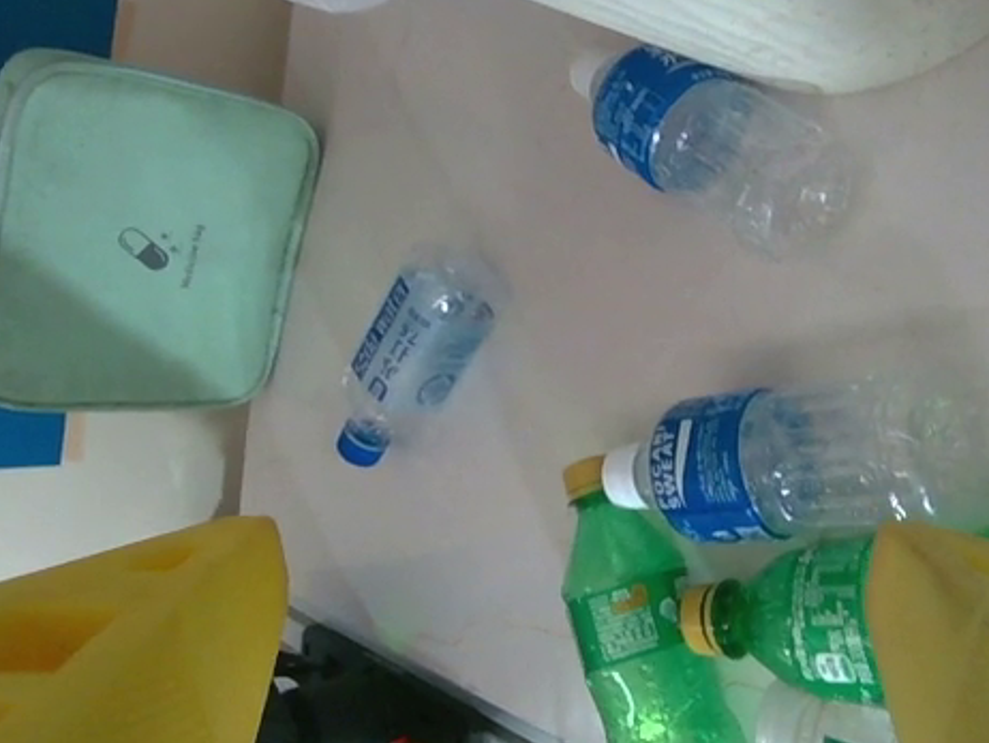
- From the camera's view, is my hand to the right of the green bottle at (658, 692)? True or false?
- False
- how far and which way, in camera directions (left/right, up/down, forward/back), is the yellow cap at (694, 607) from the green bottle at (658, 692)? Report lengths in centimeters.
- 1.6 cm right; 3.6 cm up; 0.3 cm forward
